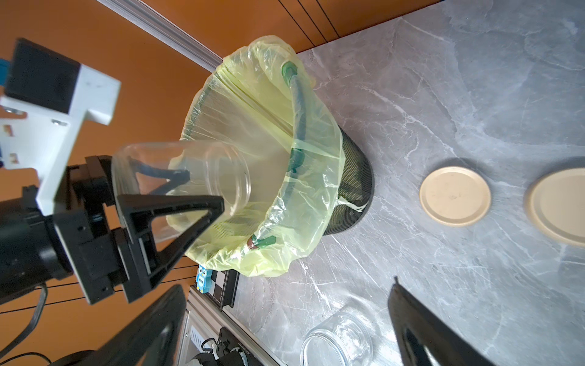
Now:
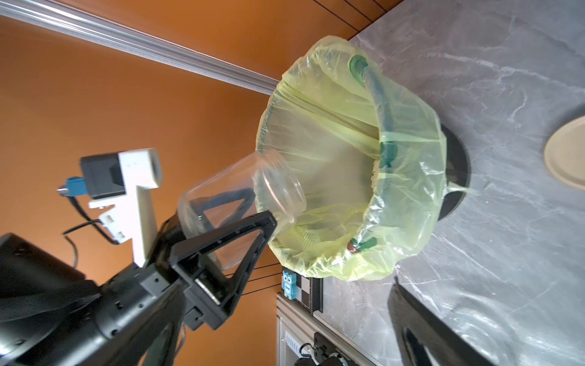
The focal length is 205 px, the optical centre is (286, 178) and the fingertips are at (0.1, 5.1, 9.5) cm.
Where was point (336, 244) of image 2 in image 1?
[243, 239]
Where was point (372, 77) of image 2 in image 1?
[297, 87]
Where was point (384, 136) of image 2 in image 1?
[295, 143]
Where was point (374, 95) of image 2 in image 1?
[295, 103]
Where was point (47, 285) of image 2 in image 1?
out of view
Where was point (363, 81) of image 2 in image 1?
[289, 87]
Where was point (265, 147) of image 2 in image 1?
[195, 128]
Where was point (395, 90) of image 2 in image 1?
[317, 105]
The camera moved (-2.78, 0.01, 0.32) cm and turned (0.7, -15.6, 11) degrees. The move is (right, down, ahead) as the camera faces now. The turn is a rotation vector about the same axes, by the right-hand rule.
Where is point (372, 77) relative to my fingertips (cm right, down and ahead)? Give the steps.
Match in image 1: (297, 87)
Lens distortion: small
With the camera's turn undone = (297, 87) rotated by (-0.7, 15.6, -11) degrees = (336, 80)
Shift in x = 336 - 372 = -36 px
Pixels from centre = 336 - 286 = 50 px
Depth = (focal length × move right - pixels from centre × move ahead) / shift = (205 × (-2.78) - 50 × 0.32) / (-36) = (-569.9 - 16) / (-36) = -585.9 / (-36) = 16.3 cm
Right of the camera ≈ 6.9 cm
Down from the camera ≈ -7.5 cm
Offset = (right, down, depth) - fingertips = (6.9, -7.5, 16.3) - (0.1, 5.1, 9.5) = (6.8, -12.6, 6.8) cm
Is that point where the fingertips would close? no
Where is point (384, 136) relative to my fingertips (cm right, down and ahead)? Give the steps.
Match in image 1: (295, 143)
Lens distortion: small
With the camera's turn undone = (295, 143) rotated by (-0.7, 15.6, -11) degrees = (345, 137)
Shift in x = 345 - 384 = -39 px
Pixels from centre = 345 - 286 = 59 px
Depth = (focal length × move right - pixels from centre × move ahead) / shift = (205 × (-2.78) - 59 × 0.32) / (-39) = (-569.9 - 18.88) / (-39) = -588.78 / (-39) = 15.1 cm
Right of the camera ≈ 7.3 cm
Down from the camera ≈ -2.9 cm
Offset = (right, down, depth) - fingertips = (7.3, -2.9, 15.1) - (0.1, 5.1, 9.5) = (7.2, -8.0, 5.6) cm
Is that point where the fingertips would close? no
